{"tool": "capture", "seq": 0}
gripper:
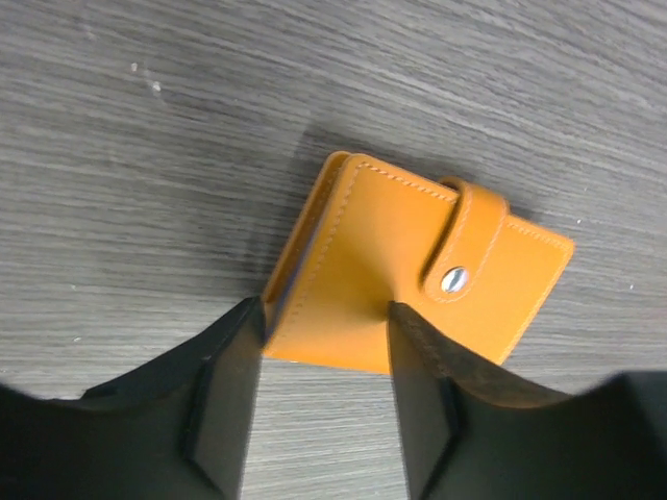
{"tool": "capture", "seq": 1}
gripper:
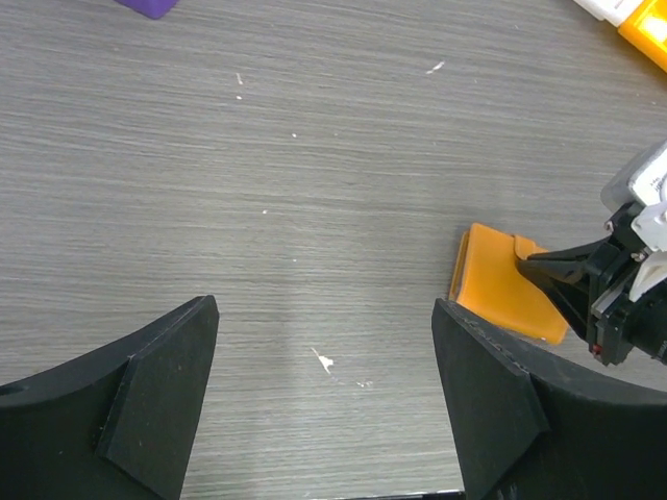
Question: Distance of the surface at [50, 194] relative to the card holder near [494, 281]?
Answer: My estimate is 351 millimetres.

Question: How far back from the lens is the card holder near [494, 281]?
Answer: Roughly 370 millimetres.

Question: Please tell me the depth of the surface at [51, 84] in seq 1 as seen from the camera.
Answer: The camera is 346 millimetres from the surface at [51, 84] in seq 1.

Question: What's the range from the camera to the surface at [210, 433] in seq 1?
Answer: Estimated at 320 millimetres.

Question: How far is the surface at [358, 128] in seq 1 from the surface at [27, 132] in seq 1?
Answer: Best guess: 260 millimetres.

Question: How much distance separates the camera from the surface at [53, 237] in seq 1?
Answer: 324 millimetres from the camera.

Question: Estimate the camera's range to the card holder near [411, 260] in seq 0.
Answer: 147 millimetres from the camera.

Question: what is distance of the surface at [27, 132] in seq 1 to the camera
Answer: Estimated at 334 millimetres.

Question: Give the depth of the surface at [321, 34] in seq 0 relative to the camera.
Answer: Somewhere near 123 millimetres.

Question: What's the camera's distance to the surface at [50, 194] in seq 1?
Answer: About 329 millimetres.

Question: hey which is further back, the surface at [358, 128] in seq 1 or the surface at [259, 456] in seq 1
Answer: The surface at [358, 128] in seq 1 is further away.

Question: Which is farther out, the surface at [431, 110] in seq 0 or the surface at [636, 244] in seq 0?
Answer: It would be the surface at [636, 244] in seq 0.

